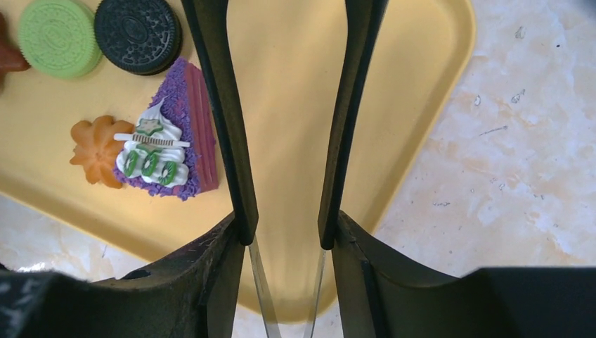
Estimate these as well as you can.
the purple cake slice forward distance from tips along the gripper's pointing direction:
0.05 m.
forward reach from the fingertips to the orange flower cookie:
0.04 m.
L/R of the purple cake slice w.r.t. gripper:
Left.
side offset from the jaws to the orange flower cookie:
Left 0.11 m.
